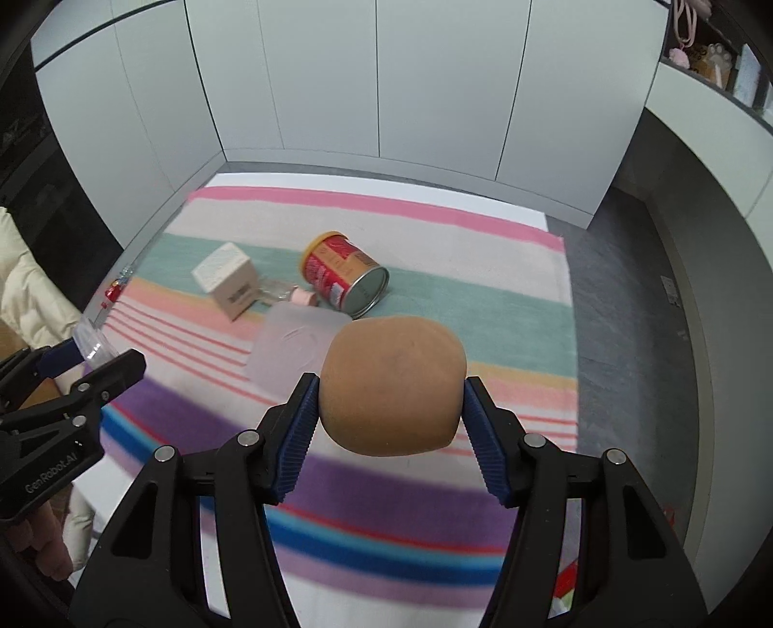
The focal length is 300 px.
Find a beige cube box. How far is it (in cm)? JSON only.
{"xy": [226, 276], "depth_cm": 24.1}
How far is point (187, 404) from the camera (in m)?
0.22
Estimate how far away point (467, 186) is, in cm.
109.5
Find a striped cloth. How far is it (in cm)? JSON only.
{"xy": [406, 539], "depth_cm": 17.2}
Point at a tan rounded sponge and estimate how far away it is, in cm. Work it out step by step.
Location: (393, 374)
Edge pixels: (320, 386), (463, 386)
Apparent span = 463 - 320 = 143 px
Actual span ~ 5.6 cm
Distance = focal length * actual span / apparent span = 300 * 5.6 / 143 = 11.7 cm
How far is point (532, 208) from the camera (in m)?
1.06
